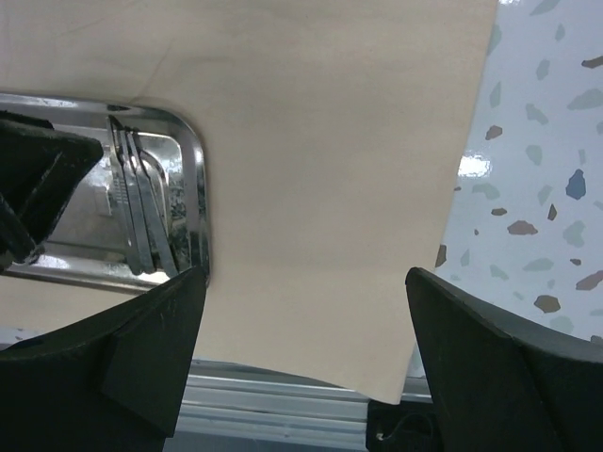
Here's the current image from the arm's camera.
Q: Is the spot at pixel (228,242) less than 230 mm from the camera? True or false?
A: false
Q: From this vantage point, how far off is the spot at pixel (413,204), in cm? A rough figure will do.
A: 27
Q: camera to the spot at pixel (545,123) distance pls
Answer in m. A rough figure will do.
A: 0.24
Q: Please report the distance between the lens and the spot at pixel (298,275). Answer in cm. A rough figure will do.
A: 31
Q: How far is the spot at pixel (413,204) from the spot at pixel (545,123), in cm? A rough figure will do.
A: 10
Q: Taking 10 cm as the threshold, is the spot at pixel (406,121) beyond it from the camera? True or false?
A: true
